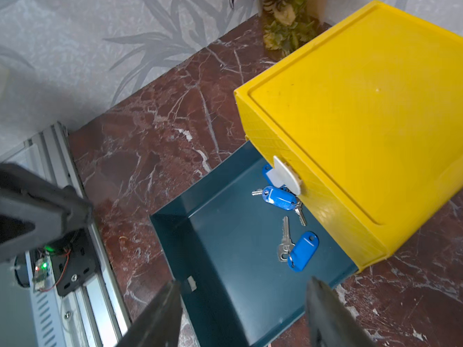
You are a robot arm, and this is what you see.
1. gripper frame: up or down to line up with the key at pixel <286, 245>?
down
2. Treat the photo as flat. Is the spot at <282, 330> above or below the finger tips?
below
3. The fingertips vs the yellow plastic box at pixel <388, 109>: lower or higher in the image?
lower
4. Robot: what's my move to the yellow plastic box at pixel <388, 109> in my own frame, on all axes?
right by 0.125 metres, up by 0.032 metres and forward by 0.138 metres
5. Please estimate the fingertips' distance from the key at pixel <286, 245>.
approx. 0.220 metres
